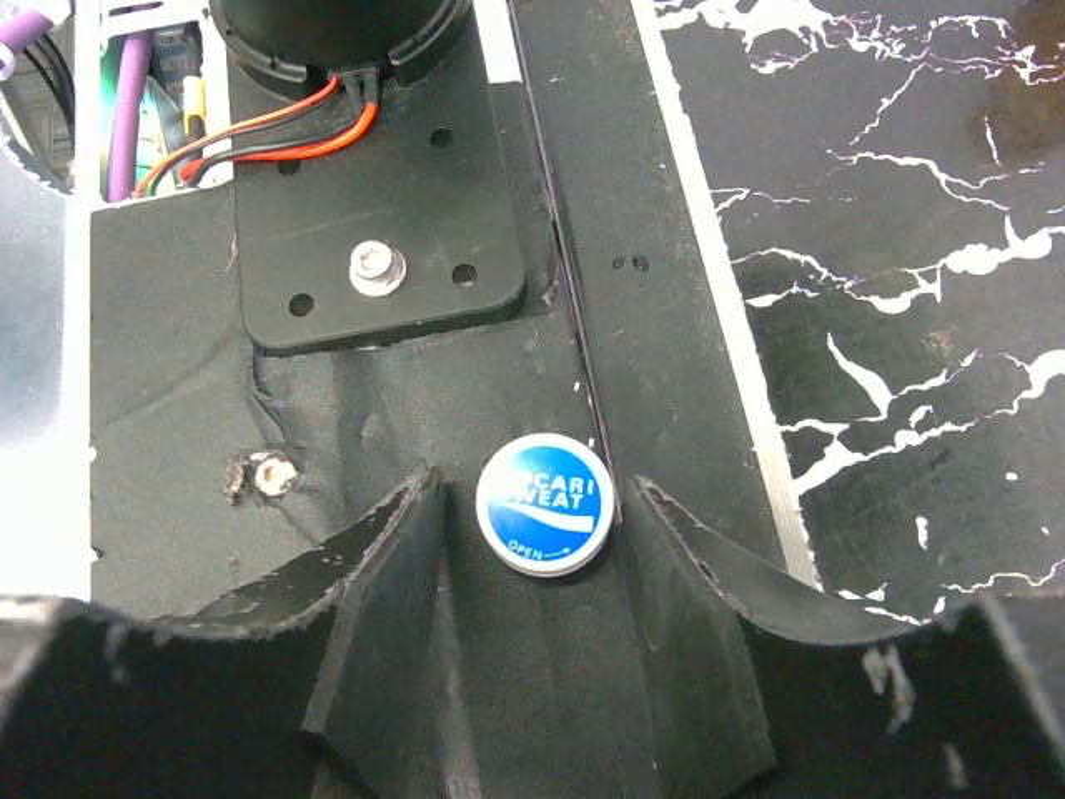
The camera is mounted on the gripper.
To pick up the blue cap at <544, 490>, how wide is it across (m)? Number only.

0.028

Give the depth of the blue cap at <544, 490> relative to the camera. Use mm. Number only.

136

